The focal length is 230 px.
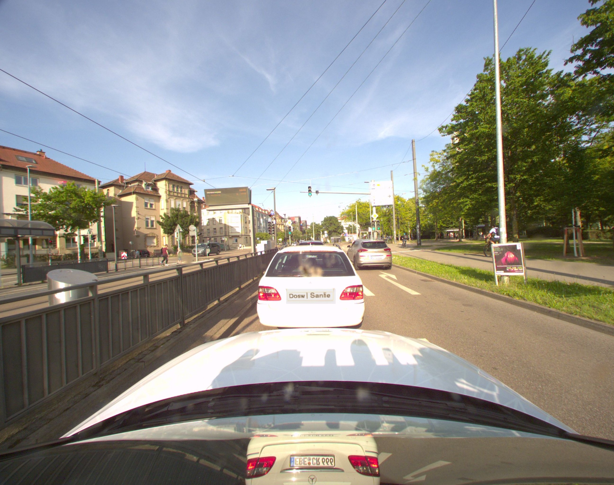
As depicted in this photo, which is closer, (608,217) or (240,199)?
(240,199)

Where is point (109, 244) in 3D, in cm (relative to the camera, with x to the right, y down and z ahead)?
(-4011, 62, 4569)

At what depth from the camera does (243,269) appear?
22.9 ft

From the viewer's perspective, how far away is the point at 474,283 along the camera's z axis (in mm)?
7099

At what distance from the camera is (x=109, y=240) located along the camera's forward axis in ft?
150

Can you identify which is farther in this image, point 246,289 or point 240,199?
point 240,199

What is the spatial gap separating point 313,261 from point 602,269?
994 cm

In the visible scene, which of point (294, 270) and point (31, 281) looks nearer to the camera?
point (294, 270)

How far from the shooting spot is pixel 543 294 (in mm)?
5234

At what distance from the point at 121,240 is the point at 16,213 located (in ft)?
51.0

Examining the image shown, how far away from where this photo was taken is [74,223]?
93.7ft

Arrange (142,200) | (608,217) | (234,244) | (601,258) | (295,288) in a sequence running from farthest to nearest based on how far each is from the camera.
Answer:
1. (234,244)
2. (142,200)
3. (608,217)
4. (601,258)
5. (295,288)

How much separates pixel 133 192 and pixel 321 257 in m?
53.6

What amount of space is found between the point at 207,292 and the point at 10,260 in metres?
41.3

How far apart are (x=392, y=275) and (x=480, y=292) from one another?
366 cm

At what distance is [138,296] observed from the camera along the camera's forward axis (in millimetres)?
2822

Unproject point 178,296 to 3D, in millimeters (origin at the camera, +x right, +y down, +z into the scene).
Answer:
(-2076, 857, 3585)

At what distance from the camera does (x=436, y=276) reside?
887 centimetres

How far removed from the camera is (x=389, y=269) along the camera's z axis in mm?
11862

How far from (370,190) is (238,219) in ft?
209

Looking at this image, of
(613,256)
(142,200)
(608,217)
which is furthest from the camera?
(142,200)

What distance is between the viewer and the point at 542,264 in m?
9.26

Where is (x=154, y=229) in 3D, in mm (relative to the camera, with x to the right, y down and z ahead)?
(-31941, -2380, 46908)
